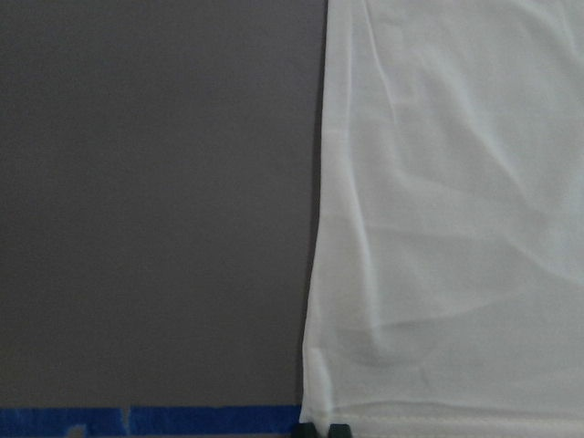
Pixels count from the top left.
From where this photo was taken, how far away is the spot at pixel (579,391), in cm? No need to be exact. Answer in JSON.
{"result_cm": 17}
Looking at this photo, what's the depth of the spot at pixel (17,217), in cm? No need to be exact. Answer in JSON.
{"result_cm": 15}
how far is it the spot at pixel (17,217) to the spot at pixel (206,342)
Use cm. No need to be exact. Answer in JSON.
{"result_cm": 8}
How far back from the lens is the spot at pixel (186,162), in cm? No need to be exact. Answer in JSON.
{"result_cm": 16}
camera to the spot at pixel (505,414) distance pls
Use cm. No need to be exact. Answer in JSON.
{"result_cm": 16}
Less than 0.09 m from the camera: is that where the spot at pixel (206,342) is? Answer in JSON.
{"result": false}
